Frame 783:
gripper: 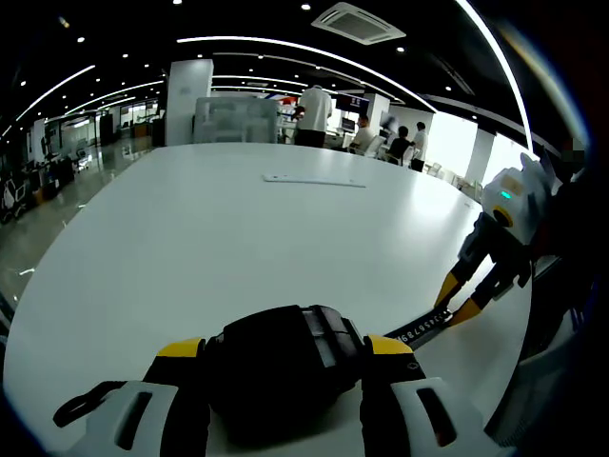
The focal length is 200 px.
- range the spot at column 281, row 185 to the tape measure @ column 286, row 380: 38.2 cm
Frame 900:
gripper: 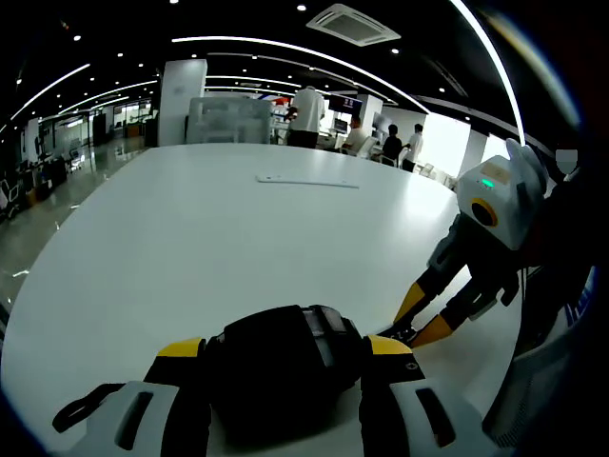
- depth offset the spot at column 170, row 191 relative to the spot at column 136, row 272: 16.0 cm
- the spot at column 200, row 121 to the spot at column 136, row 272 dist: 107.7 cm
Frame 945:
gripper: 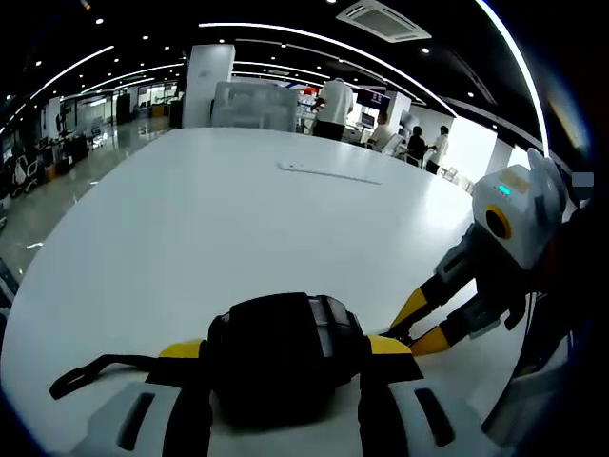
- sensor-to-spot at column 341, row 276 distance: 22.0 cm
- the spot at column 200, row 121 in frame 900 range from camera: 90.4 cm
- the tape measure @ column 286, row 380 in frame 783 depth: 6.4 cm
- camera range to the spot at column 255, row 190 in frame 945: 35.3 cm
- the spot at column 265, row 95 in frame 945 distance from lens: 95.1 cm
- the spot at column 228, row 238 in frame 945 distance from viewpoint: 23.9 cm
